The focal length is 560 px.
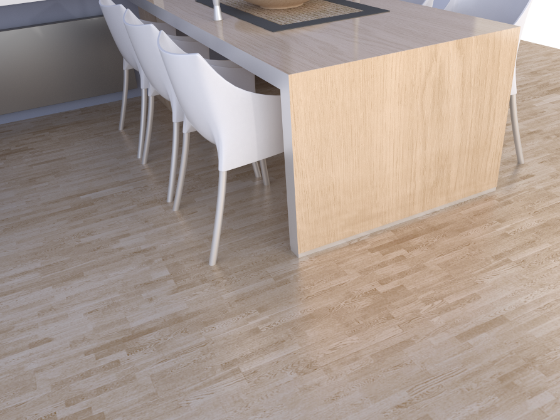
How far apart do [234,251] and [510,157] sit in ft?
4.92

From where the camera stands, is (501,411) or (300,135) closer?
(501,411)

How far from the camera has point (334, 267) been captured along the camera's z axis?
2067 millimetres

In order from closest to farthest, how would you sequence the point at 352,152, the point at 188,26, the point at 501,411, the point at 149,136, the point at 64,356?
1. the point at 501,411
2. the point at 64,356
3. the point at 352,152
4. the point at 188,26
5. the point at 149,136

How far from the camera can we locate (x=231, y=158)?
1.99 meters

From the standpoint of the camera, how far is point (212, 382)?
1.63 meters

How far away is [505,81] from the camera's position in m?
2.22

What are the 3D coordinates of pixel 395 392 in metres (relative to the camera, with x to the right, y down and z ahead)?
(0.32, 0.51, 1.56)

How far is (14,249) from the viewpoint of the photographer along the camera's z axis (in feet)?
7.57

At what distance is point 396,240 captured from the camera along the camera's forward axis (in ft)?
7.21

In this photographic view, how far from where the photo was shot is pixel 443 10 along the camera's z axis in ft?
8.04

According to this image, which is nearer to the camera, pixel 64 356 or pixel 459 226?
pixel 64 356

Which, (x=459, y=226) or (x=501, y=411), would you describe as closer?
(x=501, y=411)

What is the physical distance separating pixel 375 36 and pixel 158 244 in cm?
119

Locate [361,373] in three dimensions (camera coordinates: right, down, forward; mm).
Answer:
(236, 476, 1621)

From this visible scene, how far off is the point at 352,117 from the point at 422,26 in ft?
1.94

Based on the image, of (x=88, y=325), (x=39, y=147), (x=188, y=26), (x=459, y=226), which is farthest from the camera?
(x=39, y=147)

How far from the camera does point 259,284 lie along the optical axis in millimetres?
2008

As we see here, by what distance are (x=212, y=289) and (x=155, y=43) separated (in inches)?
41.2

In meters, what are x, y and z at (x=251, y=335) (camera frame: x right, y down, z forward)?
(-0.09, 0.40, 1.79)

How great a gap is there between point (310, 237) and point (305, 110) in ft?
1.67

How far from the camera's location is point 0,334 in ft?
6.11

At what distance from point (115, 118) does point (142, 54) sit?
1.29 metres
